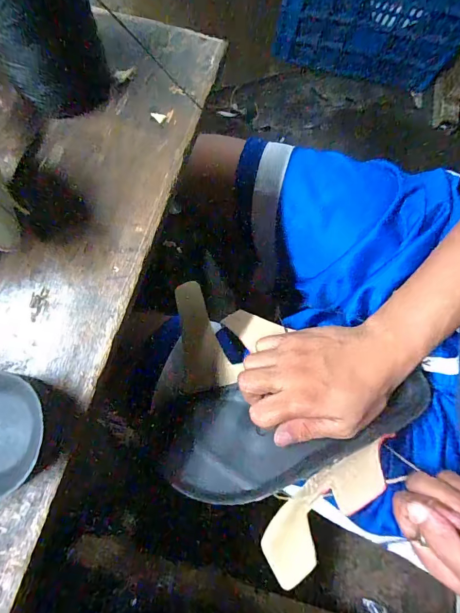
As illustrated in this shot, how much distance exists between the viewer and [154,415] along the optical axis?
369 millimetres

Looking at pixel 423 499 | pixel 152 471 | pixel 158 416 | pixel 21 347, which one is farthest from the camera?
pixel 158 416

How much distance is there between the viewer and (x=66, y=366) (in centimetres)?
23.8

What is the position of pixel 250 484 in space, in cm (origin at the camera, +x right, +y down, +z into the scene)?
(1.6, 15.1, 32.7)

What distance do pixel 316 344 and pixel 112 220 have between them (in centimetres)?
21.3

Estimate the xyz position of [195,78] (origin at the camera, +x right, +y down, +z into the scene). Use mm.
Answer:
(-29, -194, 290)

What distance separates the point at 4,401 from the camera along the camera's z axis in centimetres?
21.8

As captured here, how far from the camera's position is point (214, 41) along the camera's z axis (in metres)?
0.298

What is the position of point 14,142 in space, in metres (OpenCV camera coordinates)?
(-0.172, -0.131, 0.265)

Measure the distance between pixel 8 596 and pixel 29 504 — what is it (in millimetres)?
46

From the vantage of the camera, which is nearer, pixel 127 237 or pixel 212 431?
pixel 127 237

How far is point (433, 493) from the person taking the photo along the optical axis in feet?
0.995

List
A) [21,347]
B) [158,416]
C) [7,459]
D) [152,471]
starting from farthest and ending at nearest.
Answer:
[158,416] > [152,471] > [21,347] > [7,459]

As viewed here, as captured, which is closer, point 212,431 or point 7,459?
point 7,459

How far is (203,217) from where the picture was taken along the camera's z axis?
0.451 m

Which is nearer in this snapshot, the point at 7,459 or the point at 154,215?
the point at 7,459

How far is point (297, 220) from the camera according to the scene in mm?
443

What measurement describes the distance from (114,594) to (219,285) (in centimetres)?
63.7

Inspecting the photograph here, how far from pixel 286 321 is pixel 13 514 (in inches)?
13.36

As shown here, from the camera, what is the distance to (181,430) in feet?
1.185

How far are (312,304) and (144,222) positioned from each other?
269 mm

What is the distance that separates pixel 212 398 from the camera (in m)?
0.377

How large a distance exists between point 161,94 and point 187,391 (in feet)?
0.923
